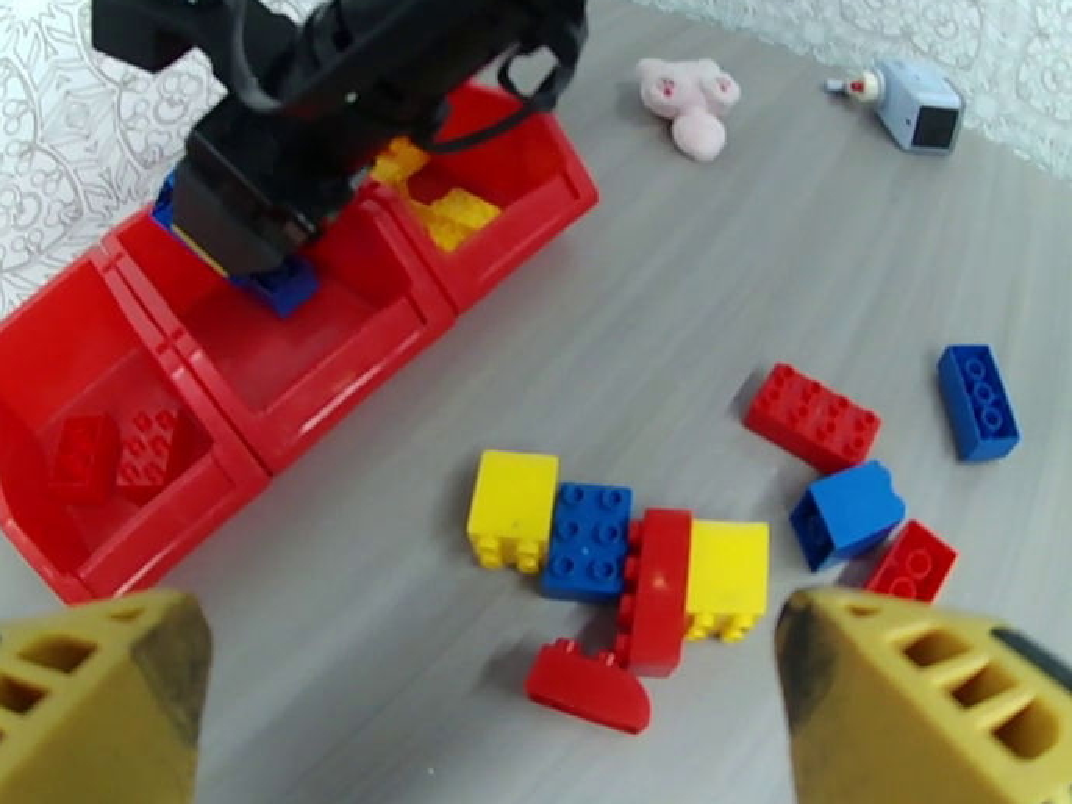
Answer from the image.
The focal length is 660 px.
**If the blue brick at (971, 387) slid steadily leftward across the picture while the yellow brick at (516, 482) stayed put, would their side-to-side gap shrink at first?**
yes

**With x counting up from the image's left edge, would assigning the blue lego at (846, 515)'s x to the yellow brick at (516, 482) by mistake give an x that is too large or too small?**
too large

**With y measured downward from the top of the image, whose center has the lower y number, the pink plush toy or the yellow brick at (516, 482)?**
the pink plush toy

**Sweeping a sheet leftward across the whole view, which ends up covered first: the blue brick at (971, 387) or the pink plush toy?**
the blue brick

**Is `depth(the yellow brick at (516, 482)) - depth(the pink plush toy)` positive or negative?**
negative

